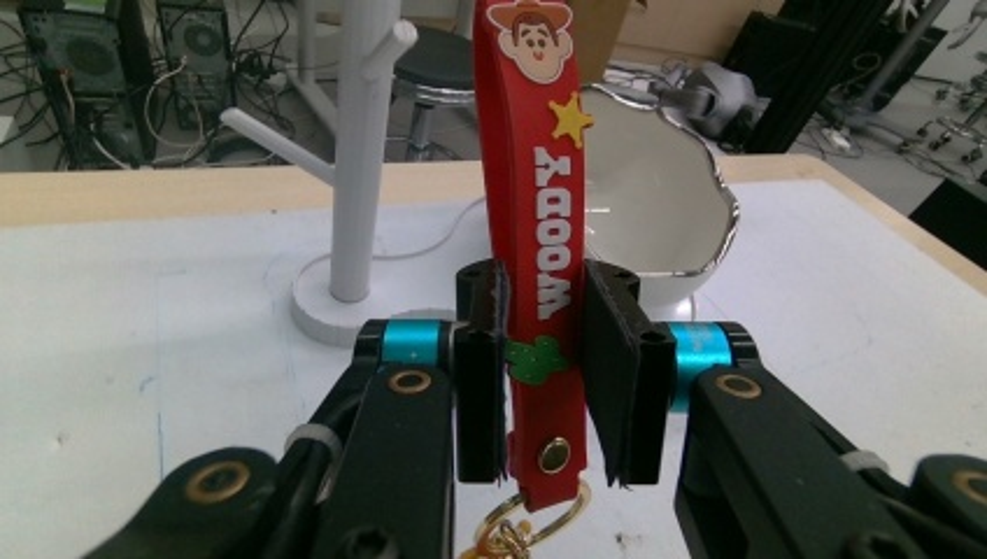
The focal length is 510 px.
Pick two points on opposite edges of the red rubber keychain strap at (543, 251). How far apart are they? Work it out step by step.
Physical size ≈ 1.9 cm
Opposite edges: (494, 256), (583, 248)
Apparent size = √((583 - 494)² + (256 - 248)²) = 89 px
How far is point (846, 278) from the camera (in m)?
0.433
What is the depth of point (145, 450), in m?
0.200
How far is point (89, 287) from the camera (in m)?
0.247
